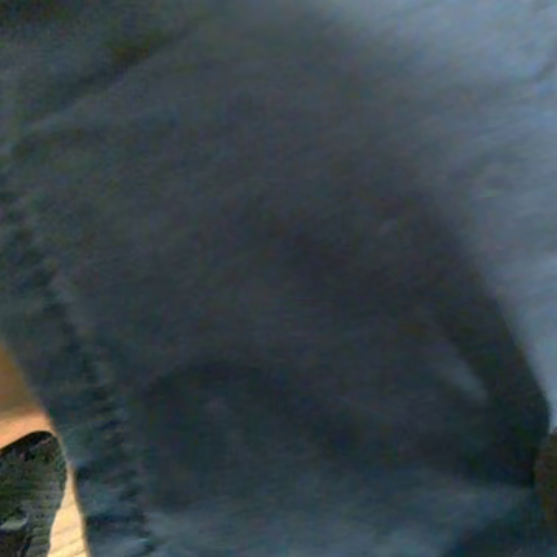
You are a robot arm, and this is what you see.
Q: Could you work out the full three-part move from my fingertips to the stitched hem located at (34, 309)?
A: Left 5.4 cm, up 2.1 cm and forward 1.9 cm
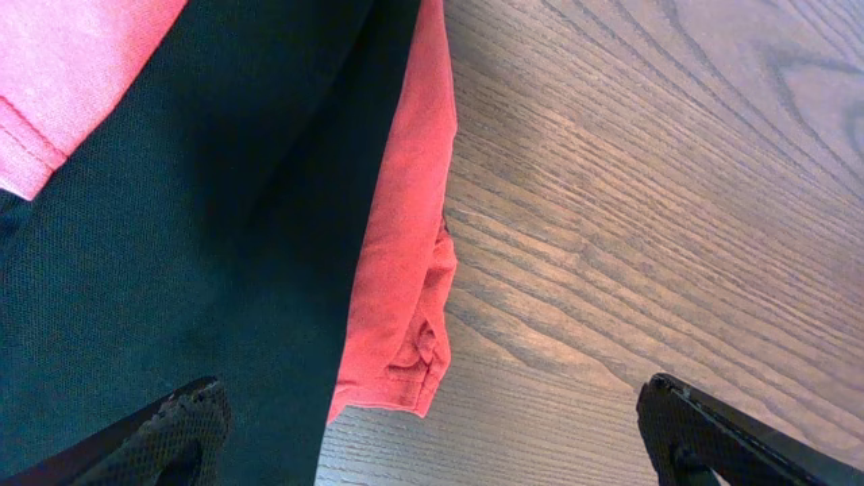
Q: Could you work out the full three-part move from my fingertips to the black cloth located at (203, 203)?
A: Left 8.6 cm, up 1.4 cm and forward 8.1 cm
